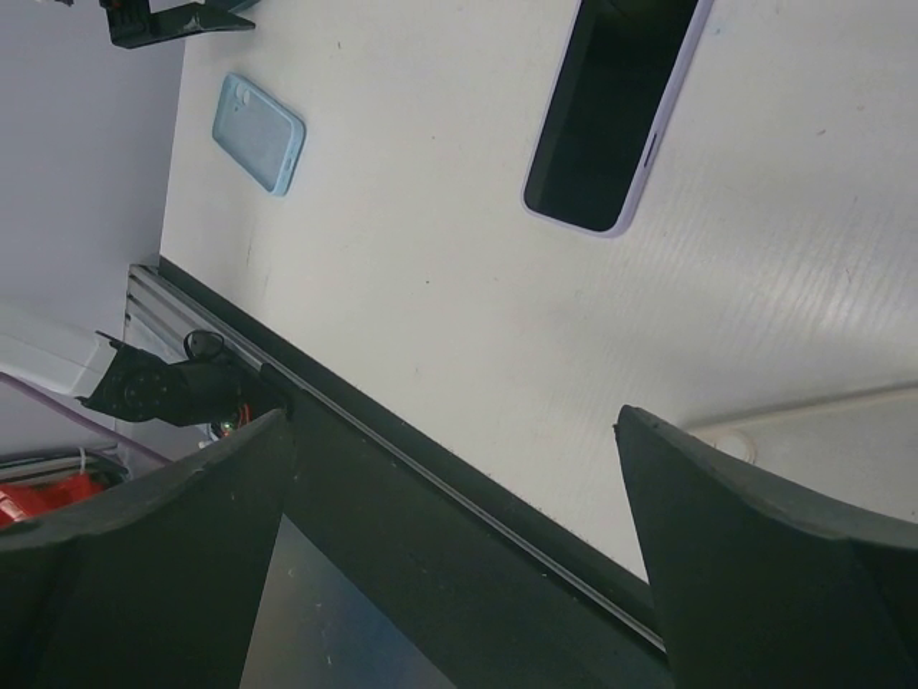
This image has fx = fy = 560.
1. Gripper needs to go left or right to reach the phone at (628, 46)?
right
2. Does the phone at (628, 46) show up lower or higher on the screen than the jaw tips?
higher
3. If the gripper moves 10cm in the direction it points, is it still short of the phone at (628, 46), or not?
yes
